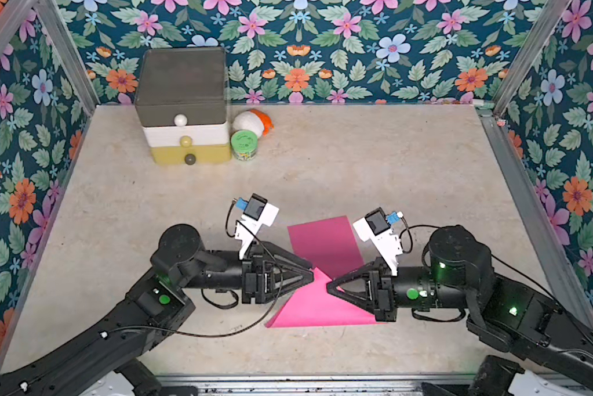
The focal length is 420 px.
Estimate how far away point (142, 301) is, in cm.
58.5
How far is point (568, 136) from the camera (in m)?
0.98
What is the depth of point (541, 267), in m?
0.93
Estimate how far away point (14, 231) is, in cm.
92.3
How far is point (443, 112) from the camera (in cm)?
122.3
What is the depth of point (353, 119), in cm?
120.5
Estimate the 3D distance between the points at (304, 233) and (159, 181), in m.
0.39
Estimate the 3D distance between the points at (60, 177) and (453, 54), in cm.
108.6
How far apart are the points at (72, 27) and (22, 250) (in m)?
0.55
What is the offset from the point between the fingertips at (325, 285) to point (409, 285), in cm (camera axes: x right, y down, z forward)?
10.9, -1.9, -5.8
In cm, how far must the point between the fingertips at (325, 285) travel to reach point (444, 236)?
19.6
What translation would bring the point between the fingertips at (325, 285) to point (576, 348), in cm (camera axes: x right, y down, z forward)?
26.7, 1.8, -16.1
